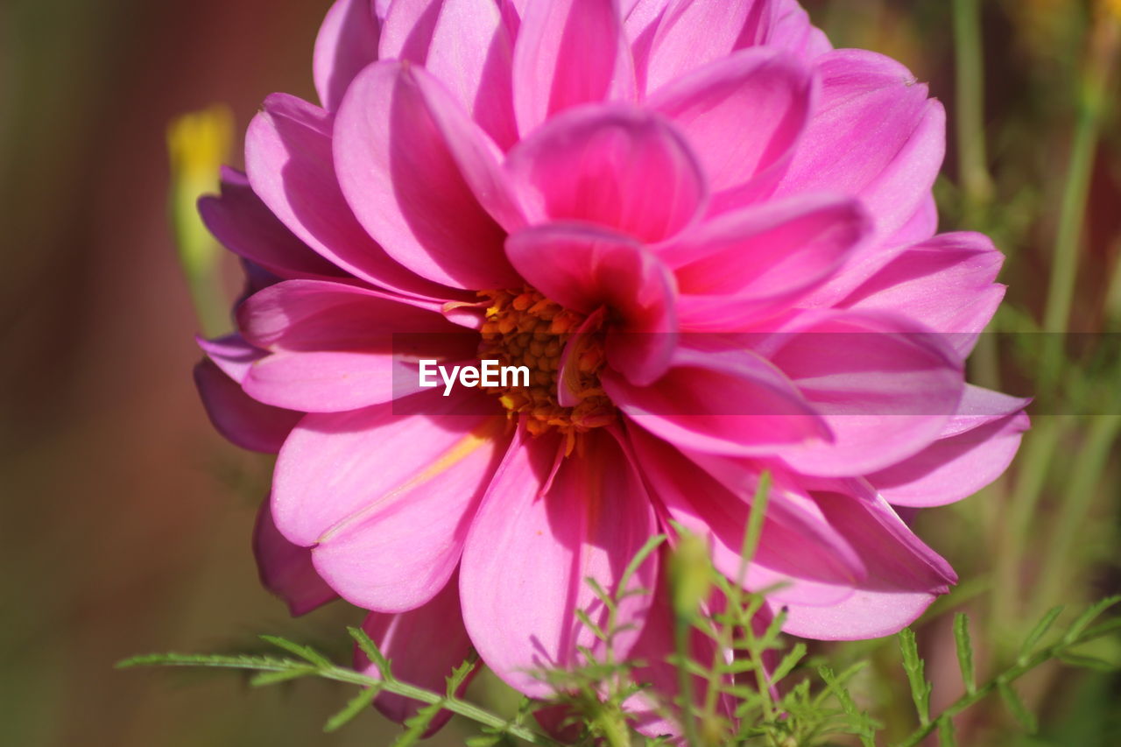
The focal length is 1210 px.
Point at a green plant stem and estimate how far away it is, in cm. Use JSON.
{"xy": [363, 682], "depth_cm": 12.2}
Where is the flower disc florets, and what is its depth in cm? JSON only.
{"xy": [546, 362], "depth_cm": 13.6}
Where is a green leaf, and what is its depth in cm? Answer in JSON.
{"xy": [213, 662], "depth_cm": 11.4}
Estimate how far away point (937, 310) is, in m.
0.13
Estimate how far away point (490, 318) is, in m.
0.14
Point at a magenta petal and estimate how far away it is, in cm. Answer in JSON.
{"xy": [553, 556], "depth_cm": 13.3}
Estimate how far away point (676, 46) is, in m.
0.12
